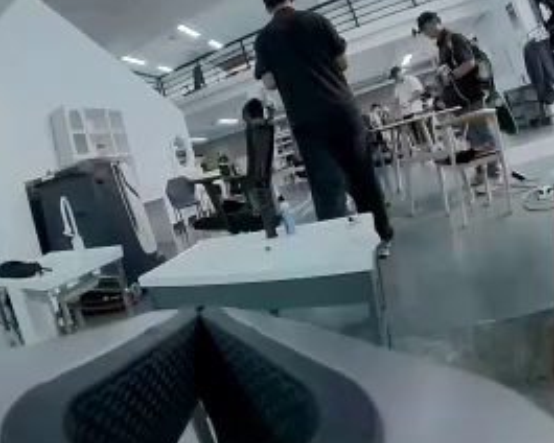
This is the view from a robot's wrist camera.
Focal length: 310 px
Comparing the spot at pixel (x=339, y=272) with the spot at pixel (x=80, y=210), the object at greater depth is the spot at pixel (x=80, y=210).
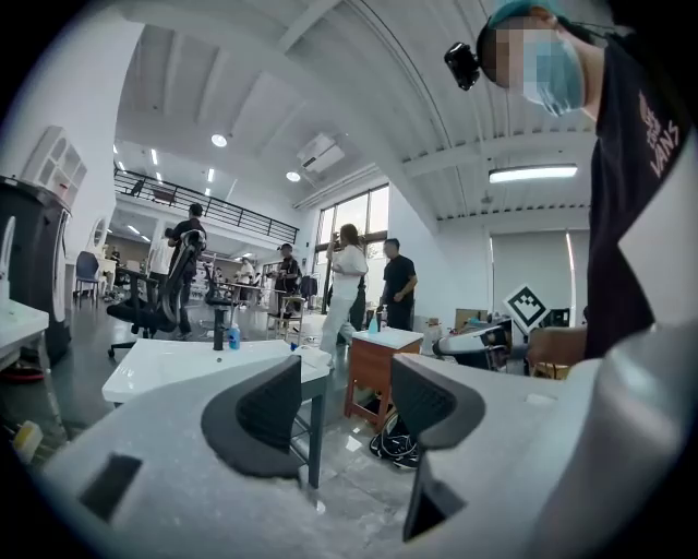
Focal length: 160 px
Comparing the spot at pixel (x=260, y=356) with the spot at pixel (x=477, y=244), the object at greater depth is the spot at pixel (x=477, y=244).
